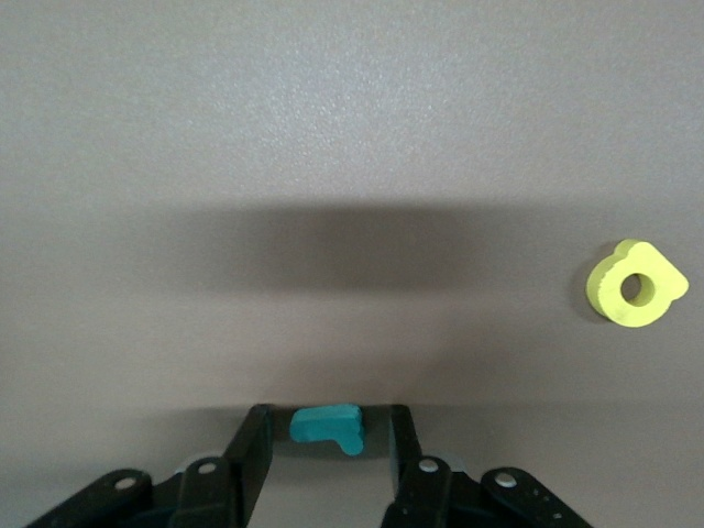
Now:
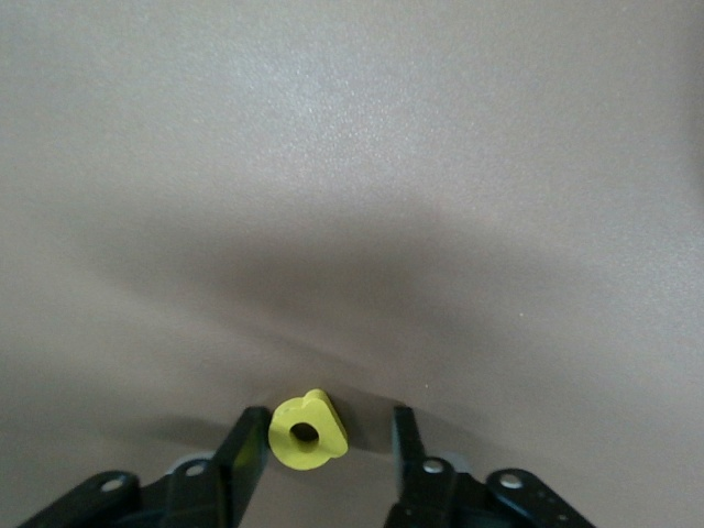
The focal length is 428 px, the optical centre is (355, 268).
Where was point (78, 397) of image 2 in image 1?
[388, 345]
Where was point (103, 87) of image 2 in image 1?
[311, 19]
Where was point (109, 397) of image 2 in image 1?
[417, 333]
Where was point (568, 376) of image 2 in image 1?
out of view
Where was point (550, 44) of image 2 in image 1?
out of view
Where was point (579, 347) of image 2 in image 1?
out of view
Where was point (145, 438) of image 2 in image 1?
[465, 360]
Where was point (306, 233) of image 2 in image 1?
[561, 77]
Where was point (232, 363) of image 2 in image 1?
[528, 248]
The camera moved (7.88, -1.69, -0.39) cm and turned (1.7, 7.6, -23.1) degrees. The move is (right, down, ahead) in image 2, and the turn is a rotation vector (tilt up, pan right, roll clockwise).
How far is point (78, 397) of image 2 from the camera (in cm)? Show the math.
Same point in image 1: (388, 345)
Lens distortion: small
Without the rotation = (388, 345) rotated by (-1.7, -7.6, 23.1) degrees = (297, 354)
Disparity in x = 297 - 78 = 219 px
Pixels from centre = 297 - 355 = -58 px
Depth = (focal length × move right - pixels from centre × move ahead) / disparity = (428 × 7.88 - (-58) × (-0.39)) / 219 = (3372.64 - 22.62) / 219 = 3350.02 / 219 = 15.3 cm
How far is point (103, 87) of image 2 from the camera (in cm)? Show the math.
Same point in image 1: (311, 19)
Lens distortion: small
Without the rotation = (311, 19) rotated by (-1.7, -7.6, 23.1) degrees = (354, 25)
Disparity in x = 354 - 103 = 251 px
Pixels from centre = 354 - 355 = -1 px
Depth = (focal length × move right - pixels from centre × move ahead) / disparity = (428 × 7.88 - (-1) × (-0.39)) / 251 = (3372.64 - 0.39) / 251 = 3372.25 / 251 = 13.4 cm
